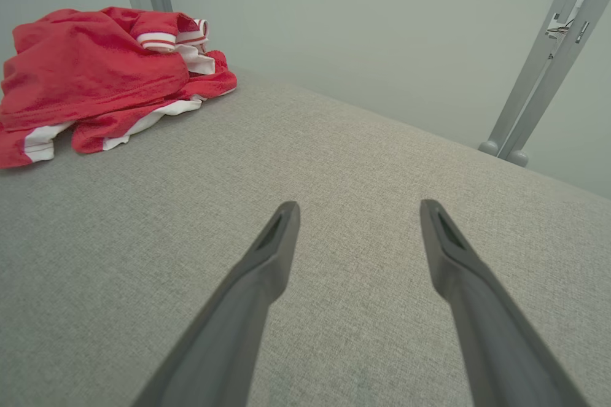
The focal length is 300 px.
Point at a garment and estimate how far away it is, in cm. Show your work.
Location: (110, 68)
Endpoints: (91, 12), (115, 146)
Size in the image = √((115 - 91)² + (146 - 12)²) = 136 px
Actual size ≈ 15.3 cm
Distance = focal length · actual size / size in the image = 300 · 15.3 / 136 = 33.8 cm
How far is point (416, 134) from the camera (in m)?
0.434
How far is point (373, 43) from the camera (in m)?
0.676
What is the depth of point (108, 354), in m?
0.190
